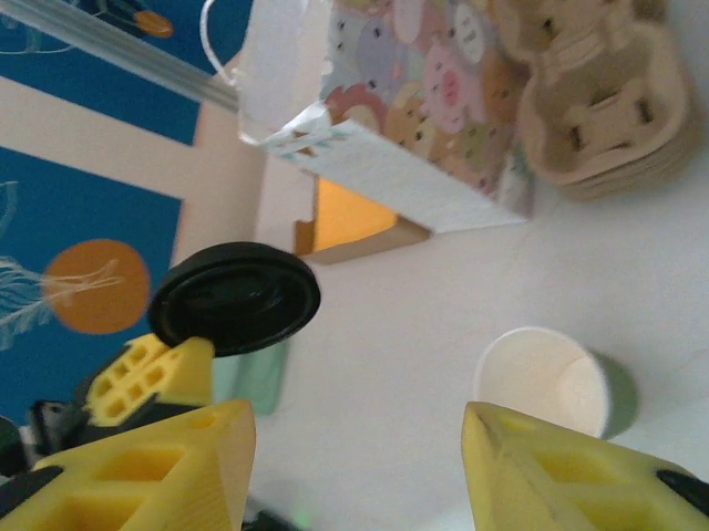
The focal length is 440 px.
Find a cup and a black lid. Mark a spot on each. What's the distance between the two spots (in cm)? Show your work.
Cup: at (535, 371), depth ≈ 33.2 cm
Black lid: at (242, 295), depth ≈ 23.8 cm
Gap in the image plane ≈ 21.1 cm
Depth gap = 33.2 − 23.8 = 9.4 cm
Straight-line distance = √(gap in the image plane² + depth gap²) = √(21.1² + 9.4²) = 23.1 cm
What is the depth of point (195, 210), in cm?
85.0
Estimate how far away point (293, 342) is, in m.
0.689
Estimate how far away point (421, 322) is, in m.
0.502
